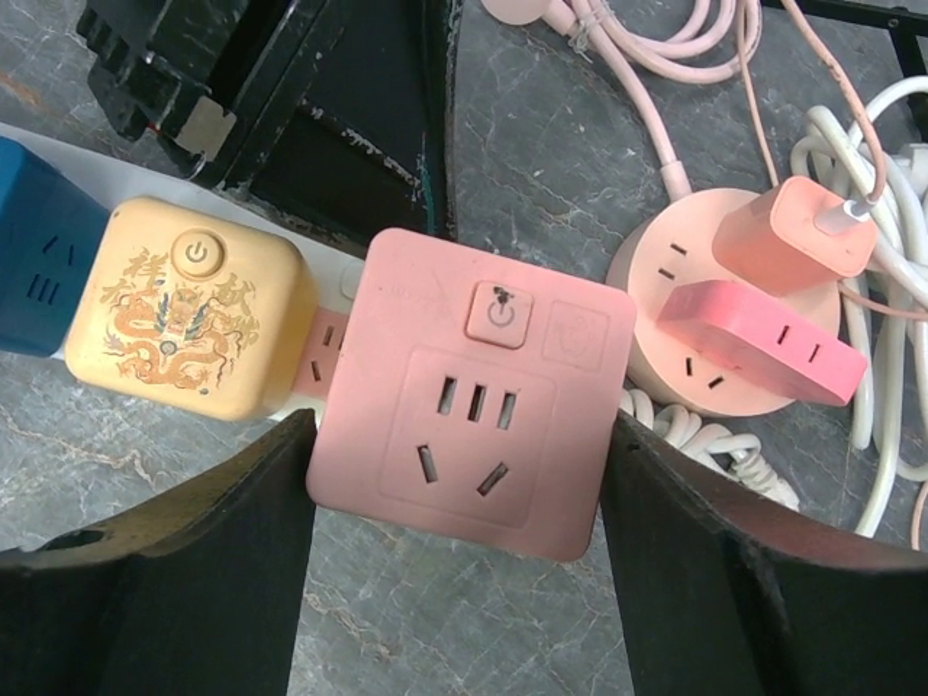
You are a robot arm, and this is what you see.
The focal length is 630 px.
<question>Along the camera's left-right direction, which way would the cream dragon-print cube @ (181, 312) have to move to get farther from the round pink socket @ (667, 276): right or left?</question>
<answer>left</answer>
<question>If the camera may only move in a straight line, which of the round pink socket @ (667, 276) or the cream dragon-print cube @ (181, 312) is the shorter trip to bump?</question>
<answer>the cream dragon-print cube</answer>
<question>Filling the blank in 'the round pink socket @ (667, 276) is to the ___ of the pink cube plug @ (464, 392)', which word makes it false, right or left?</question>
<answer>left</answer>
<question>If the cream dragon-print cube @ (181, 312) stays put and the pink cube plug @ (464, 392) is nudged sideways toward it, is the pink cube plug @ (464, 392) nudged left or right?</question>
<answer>left</answer>
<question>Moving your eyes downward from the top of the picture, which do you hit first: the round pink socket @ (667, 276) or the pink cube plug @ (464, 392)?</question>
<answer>the round pink socket</answer>
